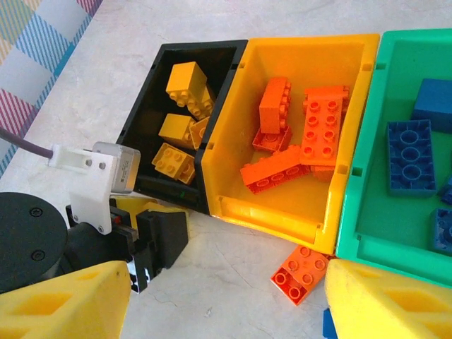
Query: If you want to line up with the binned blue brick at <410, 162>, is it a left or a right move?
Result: right
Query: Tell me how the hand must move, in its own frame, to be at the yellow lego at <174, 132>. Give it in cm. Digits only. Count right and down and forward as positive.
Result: (-6.1, 3.6, 25.7)
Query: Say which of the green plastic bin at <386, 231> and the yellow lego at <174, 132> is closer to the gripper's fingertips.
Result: green plastic bin
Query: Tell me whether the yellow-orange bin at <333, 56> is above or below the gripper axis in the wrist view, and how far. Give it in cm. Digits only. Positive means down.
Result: -5.5
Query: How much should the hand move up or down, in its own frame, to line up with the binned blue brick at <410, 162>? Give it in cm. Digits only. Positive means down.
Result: 2.2
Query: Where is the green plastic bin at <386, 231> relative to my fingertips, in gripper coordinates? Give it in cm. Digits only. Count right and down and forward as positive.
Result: (13.9, 7.9, 12.2)
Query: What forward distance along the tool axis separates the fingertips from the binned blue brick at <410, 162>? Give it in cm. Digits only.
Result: 14.0
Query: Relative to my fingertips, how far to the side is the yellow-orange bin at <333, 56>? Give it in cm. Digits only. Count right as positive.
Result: 9.8
